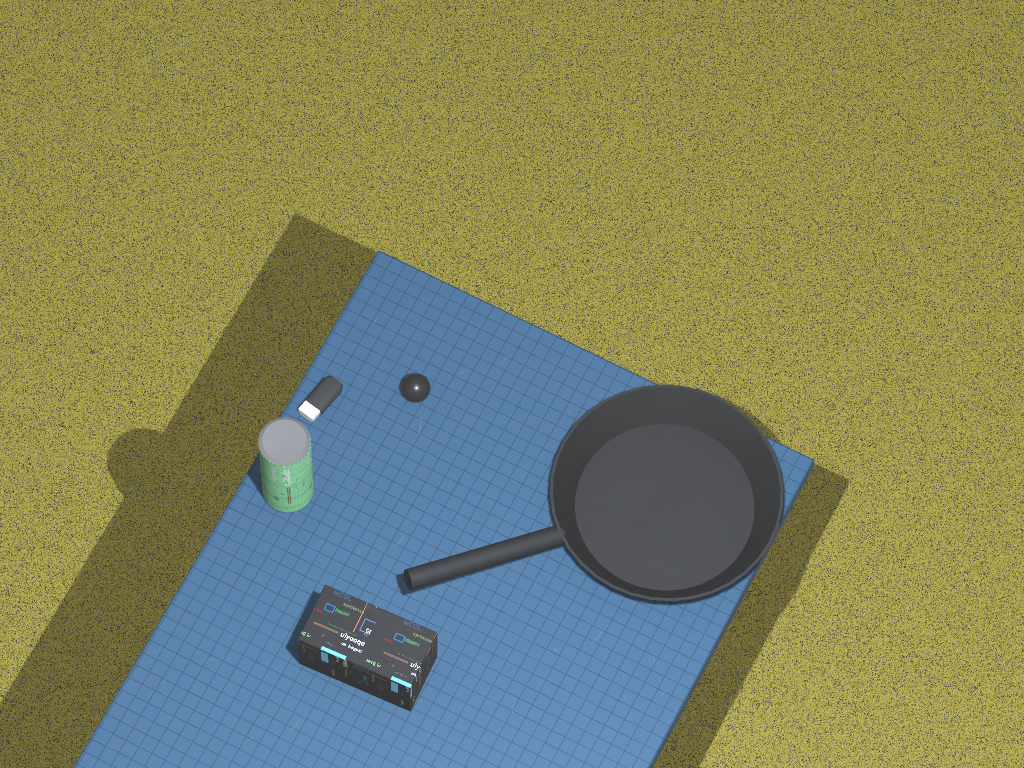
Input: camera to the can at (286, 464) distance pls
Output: 4.53 metres
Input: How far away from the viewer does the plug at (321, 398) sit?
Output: 4.68 metres
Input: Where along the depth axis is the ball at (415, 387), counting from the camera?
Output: 4.67 metres
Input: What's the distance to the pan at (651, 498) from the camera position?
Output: 4.66 metres
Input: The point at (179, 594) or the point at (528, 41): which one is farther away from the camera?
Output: the point at (528, 41)
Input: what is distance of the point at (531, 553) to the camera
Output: 4.59 metres
